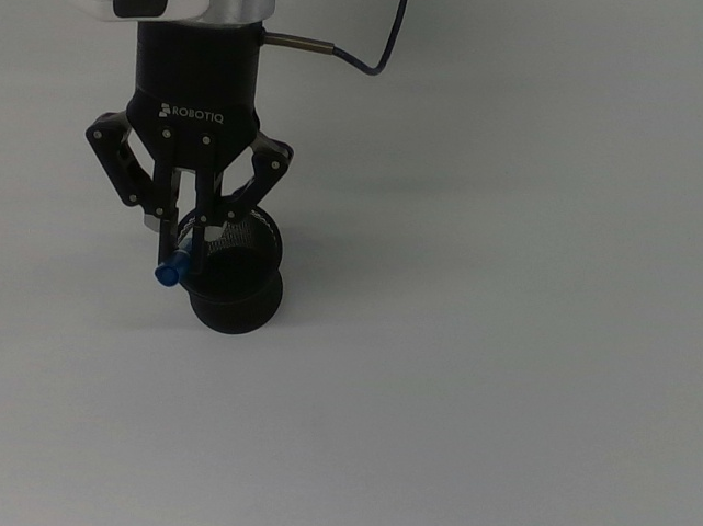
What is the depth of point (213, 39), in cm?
56.7
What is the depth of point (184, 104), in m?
0.58
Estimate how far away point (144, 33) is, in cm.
58.0
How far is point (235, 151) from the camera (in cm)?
61.9
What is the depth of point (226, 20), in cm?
57.4
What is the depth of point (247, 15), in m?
0.56
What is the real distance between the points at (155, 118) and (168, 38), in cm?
6.6
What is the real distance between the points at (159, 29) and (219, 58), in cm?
3.9
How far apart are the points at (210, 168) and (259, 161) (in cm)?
3.2
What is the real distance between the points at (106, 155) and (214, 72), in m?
0.10
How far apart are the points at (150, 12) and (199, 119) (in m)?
0.09
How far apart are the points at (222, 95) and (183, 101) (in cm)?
2.3
